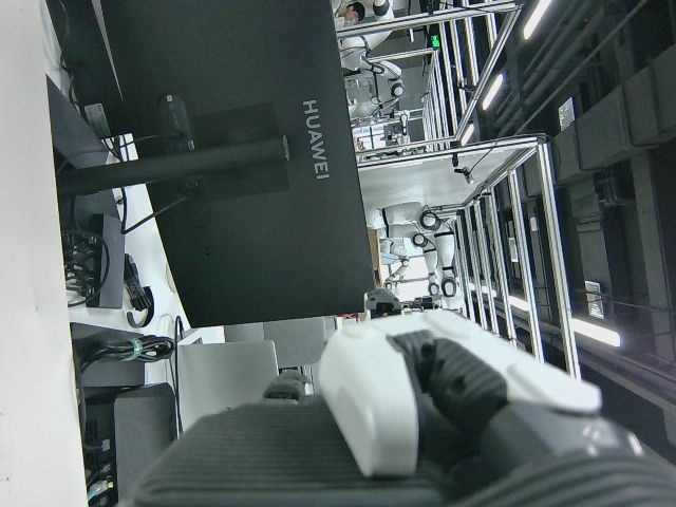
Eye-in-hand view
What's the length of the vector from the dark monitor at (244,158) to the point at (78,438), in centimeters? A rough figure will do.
36 centimeters.
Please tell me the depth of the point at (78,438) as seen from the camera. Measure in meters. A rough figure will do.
0.51 meters.
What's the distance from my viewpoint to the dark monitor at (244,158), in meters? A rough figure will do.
0.61 meters.
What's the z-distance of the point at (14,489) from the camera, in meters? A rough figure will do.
0.42 meters.
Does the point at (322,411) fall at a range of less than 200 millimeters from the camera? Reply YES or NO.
YES.
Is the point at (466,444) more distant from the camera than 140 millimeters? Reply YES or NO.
NO.
